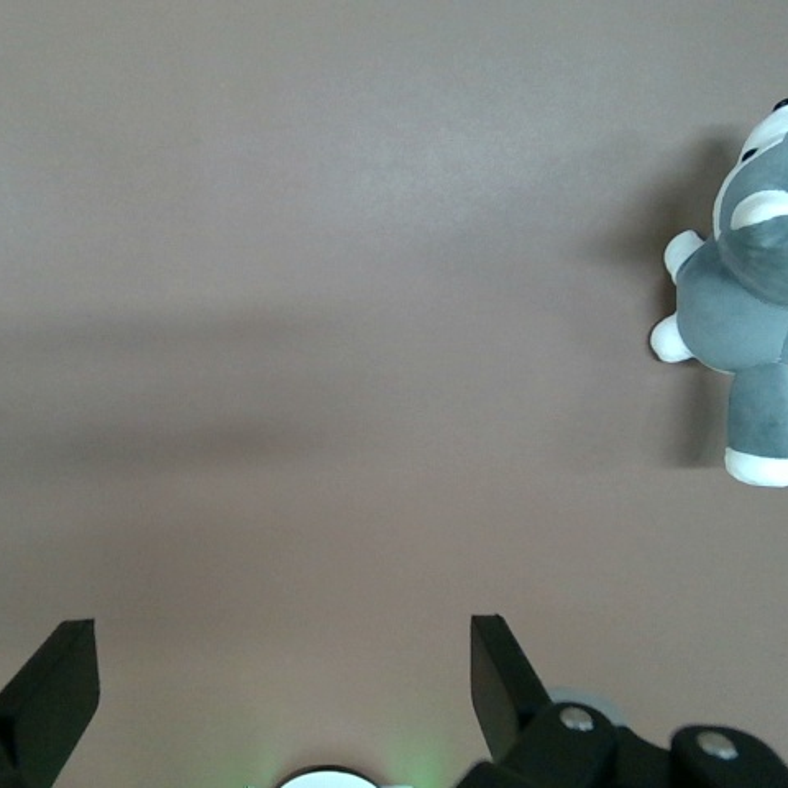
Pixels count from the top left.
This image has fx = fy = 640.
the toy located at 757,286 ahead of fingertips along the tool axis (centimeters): 28.2
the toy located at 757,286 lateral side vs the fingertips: right
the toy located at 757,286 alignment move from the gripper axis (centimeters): right 31.2 and up 10.4
